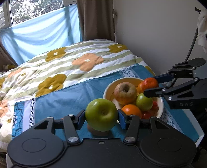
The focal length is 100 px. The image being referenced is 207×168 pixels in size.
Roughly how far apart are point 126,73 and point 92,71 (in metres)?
0.404

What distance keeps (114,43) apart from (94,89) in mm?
991

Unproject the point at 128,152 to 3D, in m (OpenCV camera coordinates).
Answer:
(0.016, 0.038, 0.047)

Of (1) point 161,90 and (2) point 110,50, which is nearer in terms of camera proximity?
(1) point 161,90

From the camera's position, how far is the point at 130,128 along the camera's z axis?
0.080 meters

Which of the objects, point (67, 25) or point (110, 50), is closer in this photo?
point (110, 50)

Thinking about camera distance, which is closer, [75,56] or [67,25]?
[75,56]

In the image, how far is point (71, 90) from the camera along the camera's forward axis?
1.219ft

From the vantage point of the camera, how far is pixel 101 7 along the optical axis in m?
1.031

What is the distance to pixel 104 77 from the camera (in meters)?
0.421

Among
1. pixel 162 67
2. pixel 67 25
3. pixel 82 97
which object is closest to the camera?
pixel 82 97

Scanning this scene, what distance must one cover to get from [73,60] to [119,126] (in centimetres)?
79.1

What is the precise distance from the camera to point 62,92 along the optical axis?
1.208ft

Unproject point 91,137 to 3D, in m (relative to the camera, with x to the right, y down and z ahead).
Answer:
(-0.028, 0.134, 0.249)

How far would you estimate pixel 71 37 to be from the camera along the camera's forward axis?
1.351 meters

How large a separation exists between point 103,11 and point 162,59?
3.518 ft

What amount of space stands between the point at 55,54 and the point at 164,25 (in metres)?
1.194

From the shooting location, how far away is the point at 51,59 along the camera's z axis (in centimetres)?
95.2

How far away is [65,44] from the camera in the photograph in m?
1.378

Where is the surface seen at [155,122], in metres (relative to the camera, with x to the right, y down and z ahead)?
(0.056, 0.035, 0.084)

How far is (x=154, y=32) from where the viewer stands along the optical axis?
0.720 metres

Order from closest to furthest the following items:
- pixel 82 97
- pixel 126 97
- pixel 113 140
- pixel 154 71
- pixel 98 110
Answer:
pixel 113 140 < pixel 98 110 < pixel 126 97 < pixel 82 97 < pixel 154 71

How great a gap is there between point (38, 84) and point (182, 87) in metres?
0.886
